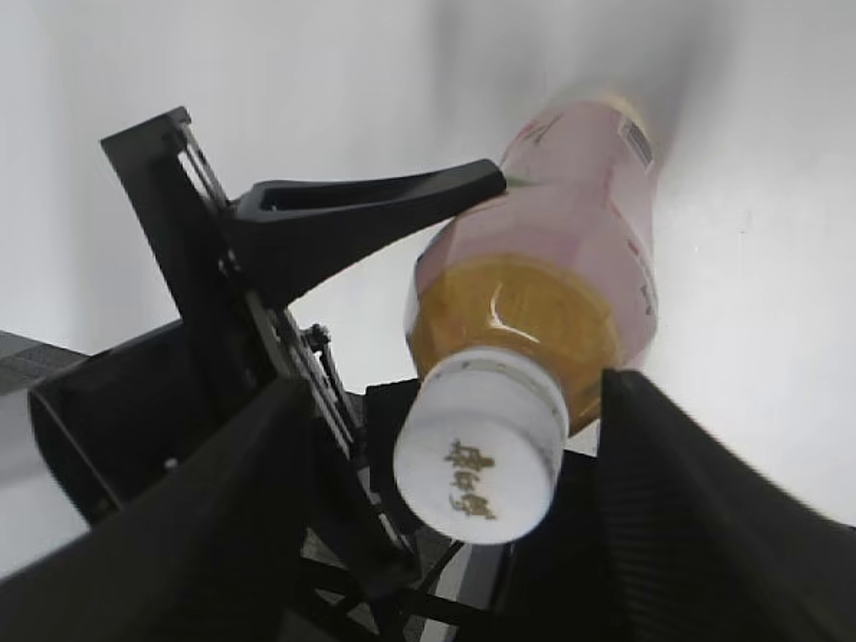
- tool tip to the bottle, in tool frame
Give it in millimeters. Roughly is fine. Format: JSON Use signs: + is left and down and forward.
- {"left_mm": -18, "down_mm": -3, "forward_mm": 45}
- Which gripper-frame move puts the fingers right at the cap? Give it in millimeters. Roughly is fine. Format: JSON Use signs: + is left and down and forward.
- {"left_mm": -4, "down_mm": 9, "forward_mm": 4}
